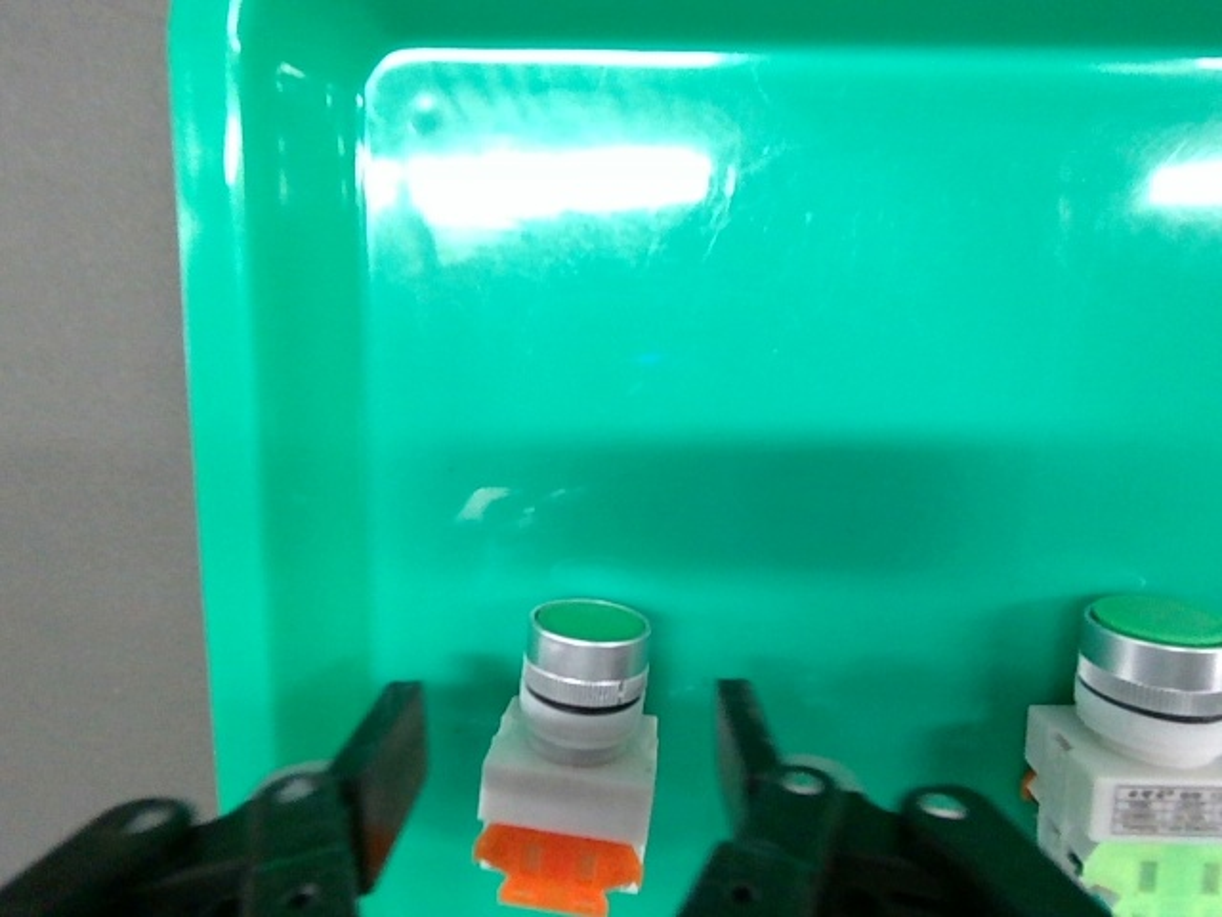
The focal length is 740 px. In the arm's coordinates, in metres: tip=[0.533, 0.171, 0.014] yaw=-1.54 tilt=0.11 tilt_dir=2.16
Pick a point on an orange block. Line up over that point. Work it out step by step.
Orange block: pixel (573, 738)
Spot straight below the gripper: (570, 746)
Gap right in the image ≈ 0.002 m
Gap up in the image ≈ 0.005 m
Image right, in the arm's axes = (cos(yaw), sin(yaw)) = (cos(-1.54), sin(-1.54)) = (0.031, -1.000)
Image up, in the arm's axes = (-sin(yaw), cos(yaw)) = (1.000, 0.031)
Move = gap right × image right + gap up × image up = 0.002 × (0.031, -1.000) + 0.005 × (1.000, 0.031) = (0.005, -0.002) m
New position = tip + move = (0.533, 0.171) + (0.005, -0.002) = (0.538, 0.169) m
Length of the move = √(0.005² + (-0.002)²) = 0.005 m
Already lined up (within 0.02 m)? 0.005 < 0.02, so yes
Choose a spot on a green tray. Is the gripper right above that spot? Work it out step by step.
Green tray: pixel (287, 383)
Spot straight below the gripper: (570, 746)
Gap right in the image ≈ -0.061 m
Gap up in the image ≈ 0.081 m
Image right, in the arm's axes = (cos(yaw), sin(yaw)) = (cos(-1.54), sin(-1.54)) = (0.031, -1.000)
Image up, in the arm's axes = (-sin(yaw), cos(yaw)) = (1.000, 0.031)
Move = gap right × image right + gap up × image up = -0.061 × (0.031, -1.000) + 0.081 × (1.000, 0.031) = (0.079, 0.064) m
New position = tip + move = (0.533, 0.171) + (0.079, 0.064) = (0.612, 0.235) m
Length of the move = √(0.079² + 0.064²) = 0.102 m
Lined up (within 0.02 m)? 0.102 ≥ 0.02, so no
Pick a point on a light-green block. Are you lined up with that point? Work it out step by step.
Light-green block: pixel (1152, 879)
Spot straight below the gripper: (570, 746)
Gap right in the image ≈ 0.119 m
Gap up in the image ≈ -0.022 m
Image right, in the arm's axes = (cos(yaw), sin(yaw)) = (cos(-1.54), sin(-1.54)) = (0.031, -1.000)
Image up, in the arm's axes = (-sin(yaw), cos(yaw)) = (1.000, 0.031)
Move = gap right × image right + gap up × image up = 0.119 × (0.031, -1.000) + (-0.022) × (1.000, 0.031) = (-0.018, -0.120) m
New position = tip + move = (0.533, 0.171) + (-0.018, -0.120) = (0.515, 0.051) m
Length of the move = √((-0.018)² + (-0.120)²) = 0.121 m
Lined up (within 0.02 m)? 0.121 ≥ 0.02, so no
